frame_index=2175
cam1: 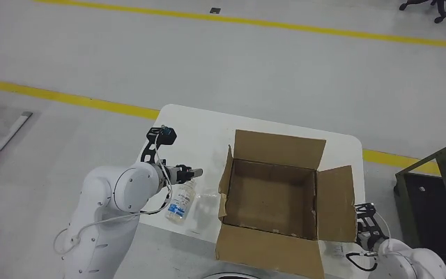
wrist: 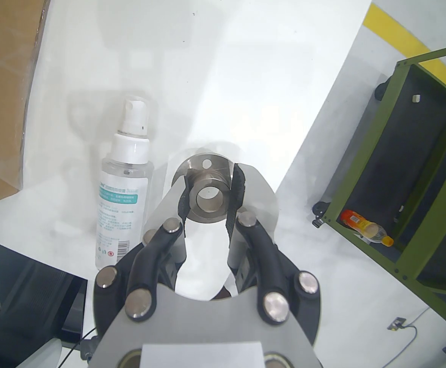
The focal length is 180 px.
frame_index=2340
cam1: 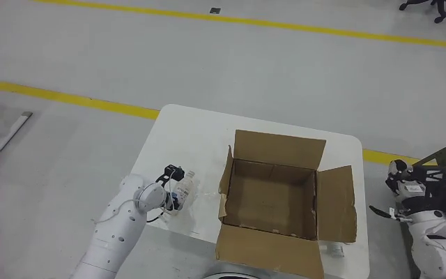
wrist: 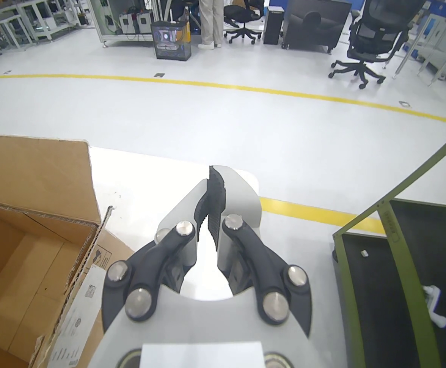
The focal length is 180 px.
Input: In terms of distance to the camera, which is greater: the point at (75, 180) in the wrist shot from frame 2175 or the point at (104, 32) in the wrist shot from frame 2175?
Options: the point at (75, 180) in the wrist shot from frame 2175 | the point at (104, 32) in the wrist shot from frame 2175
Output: the point at (75, 180) in the wrist shot from frame 2175
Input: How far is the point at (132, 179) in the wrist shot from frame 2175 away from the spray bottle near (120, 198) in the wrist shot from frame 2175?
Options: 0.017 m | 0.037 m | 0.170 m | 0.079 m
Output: 0.017 m
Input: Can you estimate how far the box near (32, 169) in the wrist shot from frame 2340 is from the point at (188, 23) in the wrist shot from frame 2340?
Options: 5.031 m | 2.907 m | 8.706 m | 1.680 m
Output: 2.907 m
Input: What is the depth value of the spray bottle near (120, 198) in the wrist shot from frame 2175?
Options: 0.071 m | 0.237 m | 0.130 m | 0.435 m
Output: 0.130 m
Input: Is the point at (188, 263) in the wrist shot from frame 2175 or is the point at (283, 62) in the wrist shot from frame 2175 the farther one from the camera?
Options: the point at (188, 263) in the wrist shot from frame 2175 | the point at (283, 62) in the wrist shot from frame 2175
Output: the point at (188, 263) in the wrist shot from frame 2175
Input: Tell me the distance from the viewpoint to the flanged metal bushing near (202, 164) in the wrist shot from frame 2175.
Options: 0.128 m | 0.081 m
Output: 0.128 m
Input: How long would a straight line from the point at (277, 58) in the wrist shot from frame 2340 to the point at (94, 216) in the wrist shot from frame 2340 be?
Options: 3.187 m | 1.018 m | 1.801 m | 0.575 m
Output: 3.187 m
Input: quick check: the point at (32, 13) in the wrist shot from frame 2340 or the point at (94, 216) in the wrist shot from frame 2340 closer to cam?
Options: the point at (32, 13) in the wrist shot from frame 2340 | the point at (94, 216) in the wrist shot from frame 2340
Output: the point at (94, 216) in the wrist shot from frame 2340
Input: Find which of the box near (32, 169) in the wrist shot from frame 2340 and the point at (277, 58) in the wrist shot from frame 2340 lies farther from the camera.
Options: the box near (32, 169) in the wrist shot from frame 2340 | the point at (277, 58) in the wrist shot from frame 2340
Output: the point at (277, 58) in the wrist shot from frame 2340
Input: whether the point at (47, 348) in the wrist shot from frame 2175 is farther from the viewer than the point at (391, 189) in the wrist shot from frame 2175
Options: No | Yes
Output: No
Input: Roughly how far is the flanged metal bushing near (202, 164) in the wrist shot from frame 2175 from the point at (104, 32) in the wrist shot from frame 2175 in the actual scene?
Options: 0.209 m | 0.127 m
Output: 0.127 m
